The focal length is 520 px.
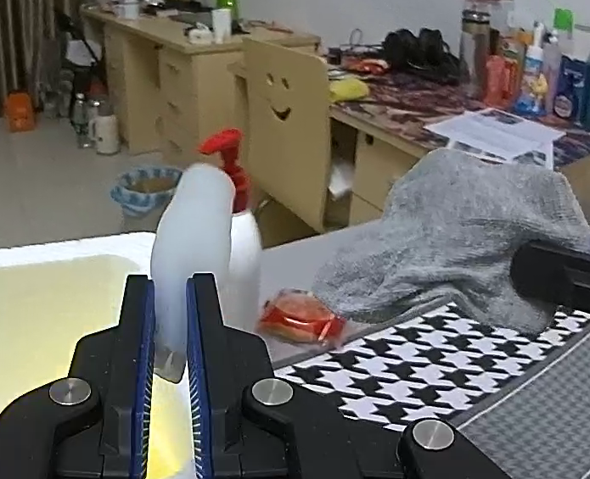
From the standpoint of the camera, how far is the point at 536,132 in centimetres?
99.5

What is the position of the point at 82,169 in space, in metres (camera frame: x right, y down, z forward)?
(-1.041, -0.333, 2.413)

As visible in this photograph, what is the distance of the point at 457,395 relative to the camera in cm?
39.9

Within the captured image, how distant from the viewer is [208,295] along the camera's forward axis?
0.362 ft

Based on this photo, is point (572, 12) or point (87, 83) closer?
point (572, 12)

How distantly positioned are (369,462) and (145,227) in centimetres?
175.1

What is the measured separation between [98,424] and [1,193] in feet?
8.005

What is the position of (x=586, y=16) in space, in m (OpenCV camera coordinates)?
(0.737, -0.481, 1.042)

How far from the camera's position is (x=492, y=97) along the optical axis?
1180 mm

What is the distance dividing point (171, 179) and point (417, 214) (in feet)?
5.591

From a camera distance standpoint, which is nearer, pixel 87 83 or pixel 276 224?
pixel 276 224

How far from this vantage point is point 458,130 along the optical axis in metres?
0.972

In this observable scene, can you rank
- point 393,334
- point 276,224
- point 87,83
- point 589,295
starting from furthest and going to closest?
point 87,83, point 276,224, point 393,334, point 589,295

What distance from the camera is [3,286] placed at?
237 millimetres

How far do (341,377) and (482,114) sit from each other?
856mm

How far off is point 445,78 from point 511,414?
1094mm

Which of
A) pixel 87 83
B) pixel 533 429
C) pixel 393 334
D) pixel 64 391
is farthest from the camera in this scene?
pixel 87 83

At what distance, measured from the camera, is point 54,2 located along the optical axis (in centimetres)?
298.2

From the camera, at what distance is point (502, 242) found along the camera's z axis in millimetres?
171

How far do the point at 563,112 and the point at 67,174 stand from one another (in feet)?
7.070

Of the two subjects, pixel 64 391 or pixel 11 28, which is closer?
pixel 64 391

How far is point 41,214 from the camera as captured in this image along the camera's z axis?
1996mm

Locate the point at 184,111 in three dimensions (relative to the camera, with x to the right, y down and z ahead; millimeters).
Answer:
(-402, -472, 1859)
